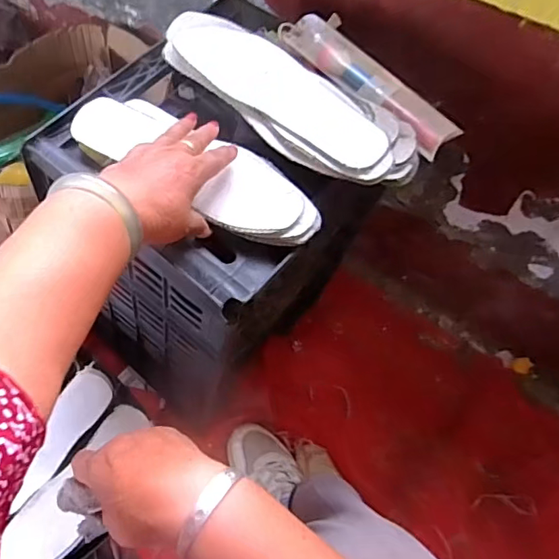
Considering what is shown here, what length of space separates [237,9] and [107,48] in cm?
37.2

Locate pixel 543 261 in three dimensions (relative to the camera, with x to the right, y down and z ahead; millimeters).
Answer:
(359, -22, 858)

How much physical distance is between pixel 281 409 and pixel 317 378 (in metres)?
0.092

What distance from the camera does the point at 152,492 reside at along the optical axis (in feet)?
0.985

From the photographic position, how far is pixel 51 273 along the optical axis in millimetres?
275

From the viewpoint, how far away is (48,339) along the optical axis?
26.6 centimetres

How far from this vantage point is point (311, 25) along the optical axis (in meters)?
0.569

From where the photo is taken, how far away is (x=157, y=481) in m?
0.305

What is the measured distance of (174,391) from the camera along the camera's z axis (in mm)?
794

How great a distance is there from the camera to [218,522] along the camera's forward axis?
0.933 ft

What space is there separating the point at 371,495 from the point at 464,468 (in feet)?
0.547

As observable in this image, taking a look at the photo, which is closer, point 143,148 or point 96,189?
point 96,189

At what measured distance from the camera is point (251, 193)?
0.472 meters

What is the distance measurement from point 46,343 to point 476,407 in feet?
2.746

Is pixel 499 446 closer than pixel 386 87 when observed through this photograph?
No

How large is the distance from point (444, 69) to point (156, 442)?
0.586 m

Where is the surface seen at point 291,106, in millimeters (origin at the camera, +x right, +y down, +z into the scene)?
(2, -158, 494)

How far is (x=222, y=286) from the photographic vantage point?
0.430 m

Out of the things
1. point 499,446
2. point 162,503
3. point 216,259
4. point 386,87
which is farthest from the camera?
point 499,446

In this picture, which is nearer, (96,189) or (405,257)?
(96,189)

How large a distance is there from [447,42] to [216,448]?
0.635 meters

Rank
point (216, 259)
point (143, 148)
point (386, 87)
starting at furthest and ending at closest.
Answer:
1. point (386, 87)
2. point (216, 259)
3. point (143, 148)

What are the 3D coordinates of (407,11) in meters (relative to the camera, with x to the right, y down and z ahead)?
(0.134, -0.313, 0.669)
